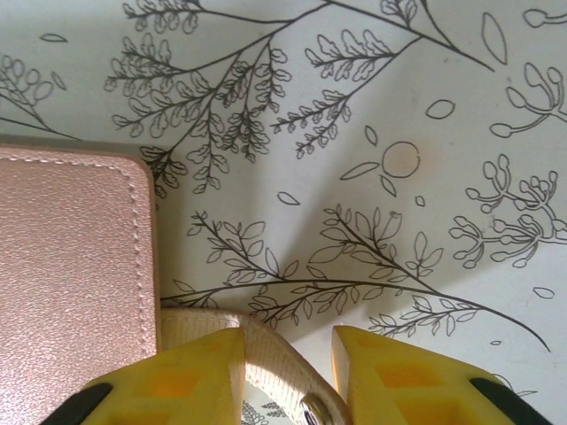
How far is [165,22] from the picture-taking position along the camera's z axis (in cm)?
6.9

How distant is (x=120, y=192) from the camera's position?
0.08m

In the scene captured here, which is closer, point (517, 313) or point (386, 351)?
point (386, 351)

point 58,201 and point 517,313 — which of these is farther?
point 517,313

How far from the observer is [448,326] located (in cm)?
9.8

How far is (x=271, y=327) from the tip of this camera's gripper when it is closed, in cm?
0.7

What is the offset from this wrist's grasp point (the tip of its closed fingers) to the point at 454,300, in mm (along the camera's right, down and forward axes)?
(46, -11, 2)

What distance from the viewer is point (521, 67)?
7.5cm

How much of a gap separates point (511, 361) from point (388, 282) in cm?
5.1

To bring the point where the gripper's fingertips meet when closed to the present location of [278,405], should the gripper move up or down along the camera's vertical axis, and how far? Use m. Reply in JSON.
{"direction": "down", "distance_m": 0.024}

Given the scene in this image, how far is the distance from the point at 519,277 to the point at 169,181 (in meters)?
0.10

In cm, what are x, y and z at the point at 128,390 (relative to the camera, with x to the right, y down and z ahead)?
(-2.8, 3.2, 6.1)

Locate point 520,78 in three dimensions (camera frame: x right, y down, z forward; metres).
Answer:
(0.052, -0.030, 0.076)

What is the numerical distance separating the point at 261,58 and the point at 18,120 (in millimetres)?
54

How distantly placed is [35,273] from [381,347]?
83 mm

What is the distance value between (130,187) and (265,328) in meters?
0.05

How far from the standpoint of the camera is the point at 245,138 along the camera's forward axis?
77 millimetres

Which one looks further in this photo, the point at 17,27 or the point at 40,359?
the point at 40,359

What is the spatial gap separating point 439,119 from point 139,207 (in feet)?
0.23

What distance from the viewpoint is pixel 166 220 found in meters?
0.08

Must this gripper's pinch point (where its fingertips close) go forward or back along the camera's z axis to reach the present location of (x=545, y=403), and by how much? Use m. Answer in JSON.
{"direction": "forward", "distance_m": 0.018}

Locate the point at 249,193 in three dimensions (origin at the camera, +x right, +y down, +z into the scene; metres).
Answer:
(-0.009, -0.004, 0.082)

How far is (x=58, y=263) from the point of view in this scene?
0.08 meters

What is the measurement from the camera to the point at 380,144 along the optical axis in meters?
0.08

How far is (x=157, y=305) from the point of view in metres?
0.09
